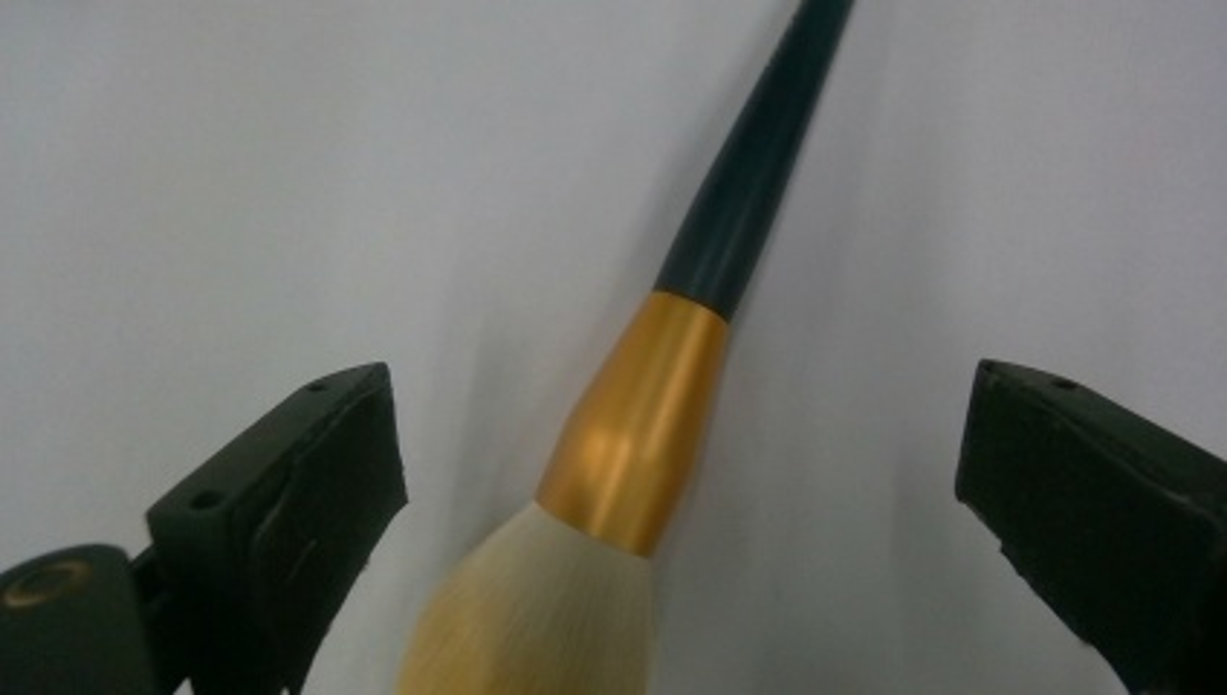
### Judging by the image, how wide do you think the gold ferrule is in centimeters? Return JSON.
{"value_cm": 2.3}

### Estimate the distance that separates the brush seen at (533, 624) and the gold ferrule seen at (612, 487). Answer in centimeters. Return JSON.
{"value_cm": 2.4}

